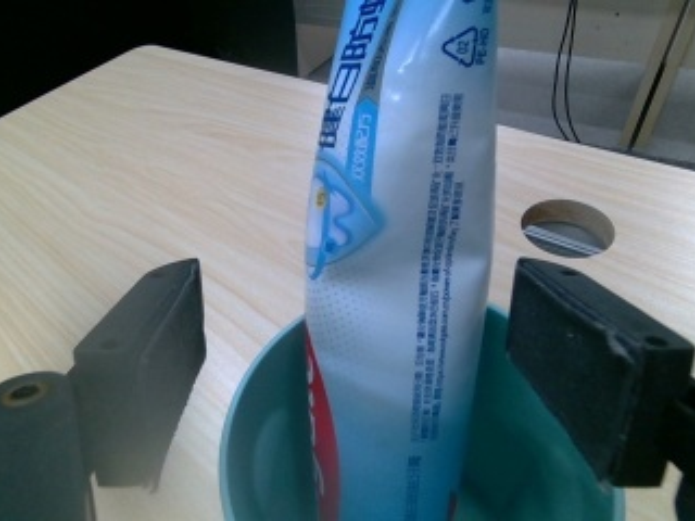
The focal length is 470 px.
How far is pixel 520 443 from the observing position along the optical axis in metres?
0.141

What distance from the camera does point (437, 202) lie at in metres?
0.101

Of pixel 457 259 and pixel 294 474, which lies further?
pixel 294 474

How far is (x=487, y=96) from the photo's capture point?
96 millimetres

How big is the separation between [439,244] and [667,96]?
1372 millimetres

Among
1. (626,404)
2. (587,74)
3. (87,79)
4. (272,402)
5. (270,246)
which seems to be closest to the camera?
(626,404)

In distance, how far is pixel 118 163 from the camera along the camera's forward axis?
39.1cm

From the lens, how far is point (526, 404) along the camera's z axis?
0.125m

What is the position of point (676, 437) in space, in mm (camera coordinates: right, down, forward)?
(44, 24, 67)

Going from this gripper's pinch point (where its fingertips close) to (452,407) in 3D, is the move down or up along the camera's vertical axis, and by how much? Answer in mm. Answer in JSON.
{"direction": "down", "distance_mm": 30}

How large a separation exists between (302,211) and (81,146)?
24.9 centimetres

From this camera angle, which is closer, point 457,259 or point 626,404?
point 626,404

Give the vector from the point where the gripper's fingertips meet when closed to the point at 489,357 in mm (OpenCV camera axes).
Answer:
(39, 21, 24)

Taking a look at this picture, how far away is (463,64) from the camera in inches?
3.64

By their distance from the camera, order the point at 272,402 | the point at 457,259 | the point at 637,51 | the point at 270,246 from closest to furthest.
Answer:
the point at 457,259 → the point at 272,402 → the point at 270,246 → the point at 637,51

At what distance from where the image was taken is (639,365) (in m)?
0.067

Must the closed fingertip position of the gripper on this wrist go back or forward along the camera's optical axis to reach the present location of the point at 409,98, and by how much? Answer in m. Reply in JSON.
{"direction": "back", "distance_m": 0.018}

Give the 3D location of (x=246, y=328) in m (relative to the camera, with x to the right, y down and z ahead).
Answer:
(-0.056, 0.038, 0.257)

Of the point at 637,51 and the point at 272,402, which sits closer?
the point at 272,402

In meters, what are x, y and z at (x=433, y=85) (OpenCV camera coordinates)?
(0.017, -0.034, 0.094)

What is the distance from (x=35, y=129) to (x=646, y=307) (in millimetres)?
535

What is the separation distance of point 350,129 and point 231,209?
243mm

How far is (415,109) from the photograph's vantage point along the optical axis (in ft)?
0.312

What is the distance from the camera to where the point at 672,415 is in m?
0.067

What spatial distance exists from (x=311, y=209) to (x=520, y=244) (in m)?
0.192

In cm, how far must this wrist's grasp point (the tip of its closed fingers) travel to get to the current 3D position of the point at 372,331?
1.1

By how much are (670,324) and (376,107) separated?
0.676ft
